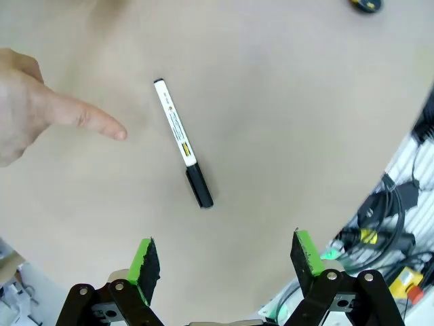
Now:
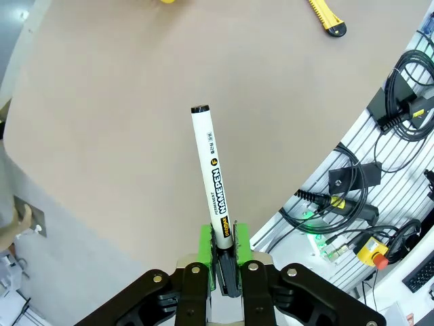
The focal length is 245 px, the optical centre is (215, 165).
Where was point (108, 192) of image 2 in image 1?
[73, 253]
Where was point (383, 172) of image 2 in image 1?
[420, 190]
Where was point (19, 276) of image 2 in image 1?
[28, 303]
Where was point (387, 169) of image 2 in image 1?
[424, 186]
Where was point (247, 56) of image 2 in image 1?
[236, 51]
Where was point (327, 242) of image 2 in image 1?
hidden
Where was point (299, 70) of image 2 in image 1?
[321, 67]
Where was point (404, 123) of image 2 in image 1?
out of view
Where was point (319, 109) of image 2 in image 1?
[355, 127]
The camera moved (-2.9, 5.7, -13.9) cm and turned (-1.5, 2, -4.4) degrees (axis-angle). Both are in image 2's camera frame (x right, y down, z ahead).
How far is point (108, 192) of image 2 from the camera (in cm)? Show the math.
In image 1: (73, 253)
Lens distortion: too large to triangulate
Depth by eye ~ 45.1 cm
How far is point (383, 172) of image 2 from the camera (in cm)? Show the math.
In image 1: (420, 190)
Lens distortion: too large to triangulate
Depth by eye ~ 53.9 cm
